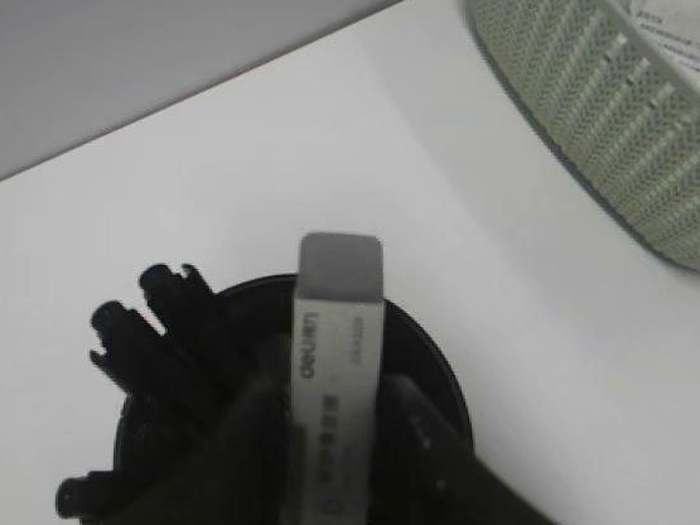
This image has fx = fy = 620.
Is the gripper more to the left than the basket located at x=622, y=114 is? yes
What's the camera depth reading for the basket? Answer in cm. 22.3
